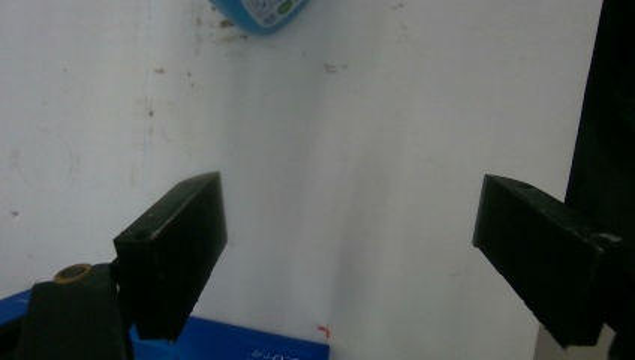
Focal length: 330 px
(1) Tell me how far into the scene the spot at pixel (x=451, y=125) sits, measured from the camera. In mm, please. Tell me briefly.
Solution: From the viewpoint of this photo, the spot at pixel (x=451, y=125) is 214 mm away.
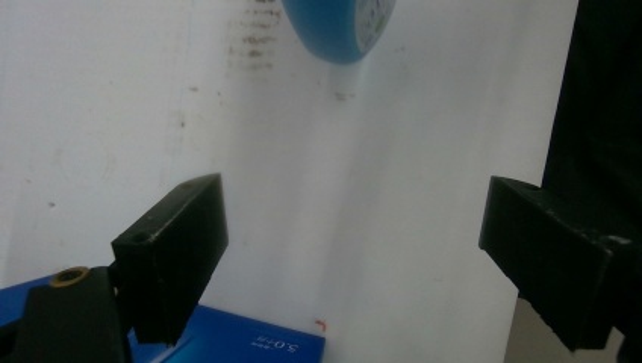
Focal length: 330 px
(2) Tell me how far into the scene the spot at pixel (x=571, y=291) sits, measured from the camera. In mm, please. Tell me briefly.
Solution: From the viewpoint of this photo, the spot at pixel (x=571, y=291) is 68 mm away.
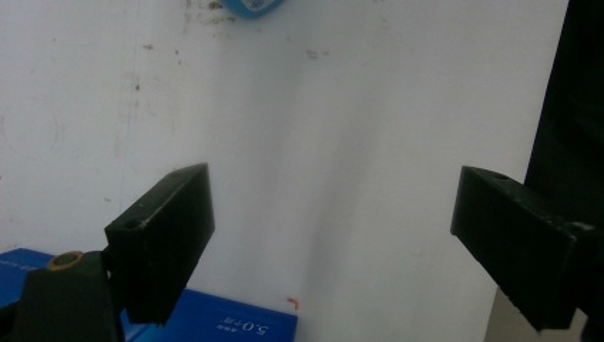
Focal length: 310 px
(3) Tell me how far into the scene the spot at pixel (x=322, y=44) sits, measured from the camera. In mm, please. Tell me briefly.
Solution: From the viewpoint of this photo, the spot at pixel (x=322, y=44) is 221 mm away.
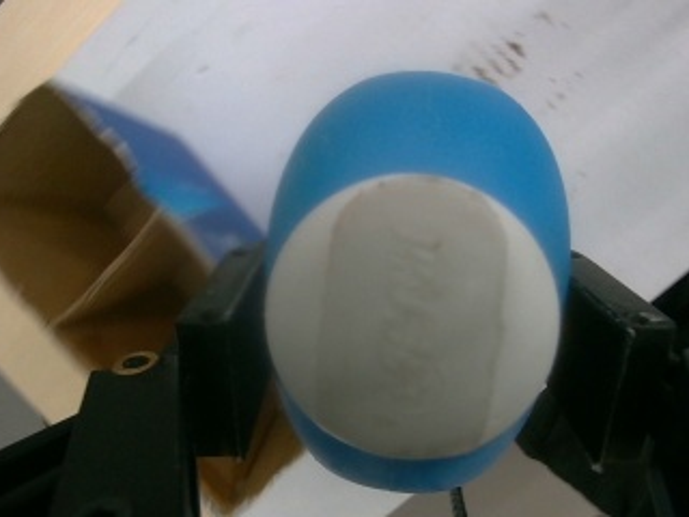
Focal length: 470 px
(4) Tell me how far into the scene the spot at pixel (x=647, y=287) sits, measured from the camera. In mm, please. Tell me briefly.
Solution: From the viewpoint of this photo, the spot at pixel (x=647, y=287) is 397 mm away.
